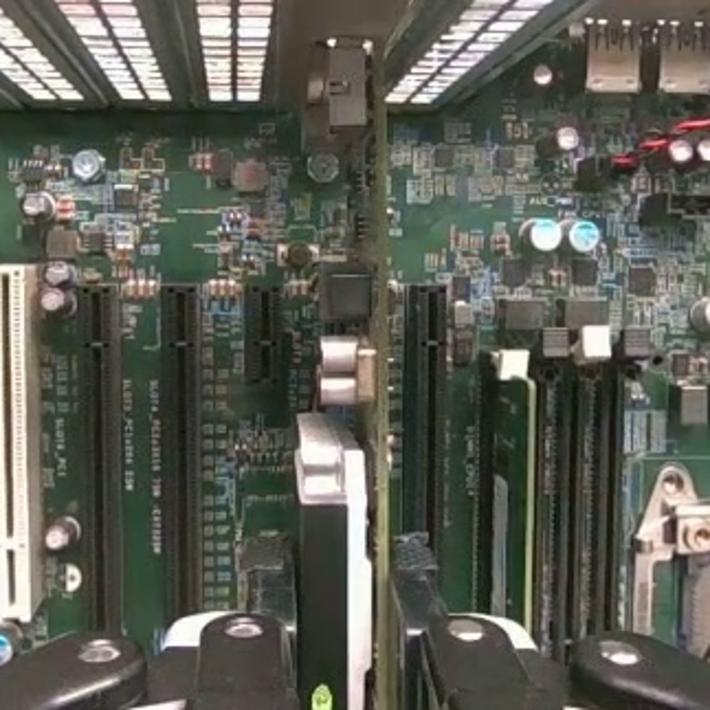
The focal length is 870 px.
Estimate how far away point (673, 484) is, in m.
0.227
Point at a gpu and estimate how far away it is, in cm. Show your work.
Location: (333, 607)
Edge pixels: (297, 604), (369, 604)
Span in the image = 369 - 297 = 72 px
Real span ≈ 1.1 cm
Distance from the camera = focal length * real span / span in the image = 870 * 1.1 / 72 = 13.3 cm
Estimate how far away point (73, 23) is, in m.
0.137
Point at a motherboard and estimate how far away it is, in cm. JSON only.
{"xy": [179, 434], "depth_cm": 21.9}
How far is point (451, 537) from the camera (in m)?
0.224
